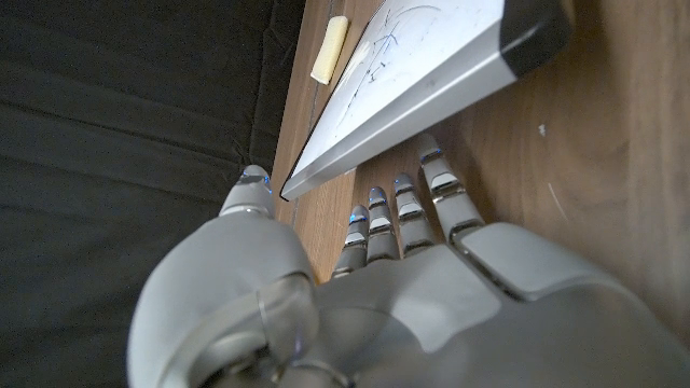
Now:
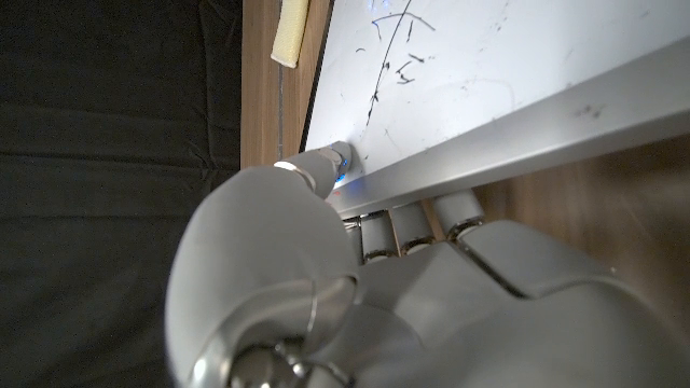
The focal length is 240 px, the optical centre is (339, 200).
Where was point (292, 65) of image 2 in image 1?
[326, 82]
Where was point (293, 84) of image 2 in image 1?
[324, 97]
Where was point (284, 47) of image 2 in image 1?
[321, 68]
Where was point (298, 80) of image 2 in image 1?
[327, 93]
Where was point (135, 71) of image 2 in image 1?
[204, 78]
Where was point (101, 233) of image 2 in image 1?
[152, 202]
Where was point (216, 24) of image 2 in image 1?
[274, 48]
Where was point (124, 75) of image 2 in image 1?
[195, 80]
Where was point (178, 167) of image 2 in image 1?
[221, 160]
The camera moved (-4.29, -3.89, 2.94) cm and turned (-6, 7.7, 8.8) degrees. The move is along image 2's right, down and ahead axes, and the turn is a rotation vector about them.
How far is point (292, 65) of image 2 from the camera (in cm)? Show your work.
In image 1: (326, 82)
Lens distortion: small, but non-square pixels can throw off triangulation
Depth by eye ≈ 39.7 cm
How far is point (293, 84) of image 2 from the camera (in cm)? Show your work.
In image 1: (324, 97)
Lens distortion: small, but non-square pixels can throw off triangulation
Depth by eye ≈ 40.8 cm
